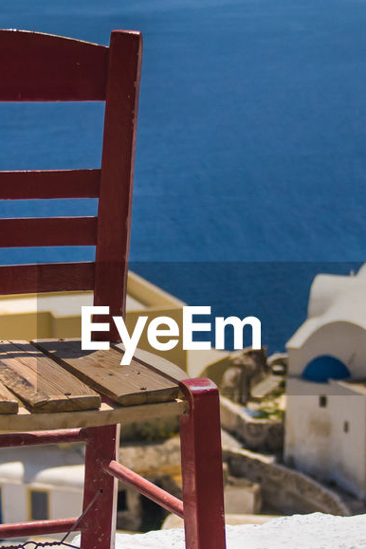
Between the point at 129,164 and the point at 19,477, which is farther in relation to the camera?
the point at 19,477

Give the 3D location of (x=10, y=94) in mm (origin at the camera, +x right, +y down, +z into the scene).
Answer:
(-241, -252, 1935)

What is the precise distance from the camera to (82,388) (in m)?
1.70

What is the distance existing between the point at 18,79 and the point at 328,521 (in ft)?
4.74

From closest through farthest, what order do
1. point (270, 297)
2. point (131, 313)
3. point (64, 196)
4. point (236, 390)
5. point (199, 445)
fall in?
point (199, 445), point (64, 196), point (131, 313), point (236, 390), point (270, 297)

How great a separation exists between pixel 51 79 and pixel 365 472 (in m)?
19.8

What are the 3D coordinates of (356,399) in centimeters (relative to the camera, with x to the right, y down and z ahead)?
(271, 195, 2140)

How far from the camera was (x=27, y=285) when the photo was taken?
2050mm

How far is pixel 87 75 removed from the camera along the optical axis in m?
1.98

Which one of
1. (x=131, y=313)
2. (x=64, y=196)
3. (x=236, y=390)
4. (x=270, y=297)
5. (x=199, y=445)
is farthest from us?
(x=270, y=297)

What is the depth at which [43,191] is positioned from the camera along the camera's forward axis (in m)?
2.00

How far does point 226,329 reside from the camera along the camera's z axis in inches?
1255

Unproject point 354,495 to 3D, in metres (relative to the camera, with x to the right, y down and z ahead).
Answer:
(2.66, 3.43, 21.29)

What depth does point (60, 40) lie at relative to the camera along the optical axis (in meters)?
1.96

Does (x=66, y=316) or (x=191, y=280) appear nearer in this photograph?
(x=66, y=316)

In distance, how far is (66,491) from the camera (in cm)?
1976

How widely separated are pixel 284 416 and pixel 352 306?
7.37 feet

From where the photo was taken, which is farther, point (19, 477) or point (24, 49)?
point (19, 477)

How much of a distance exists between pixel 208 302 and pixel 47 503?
22.0 m

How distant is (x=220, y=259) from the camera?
159 ft

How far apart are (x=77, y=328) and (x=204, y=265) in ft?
84.9

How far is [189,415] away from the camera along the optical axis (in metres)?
1.72

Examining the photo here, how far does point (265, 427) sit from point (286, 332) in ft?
51.8
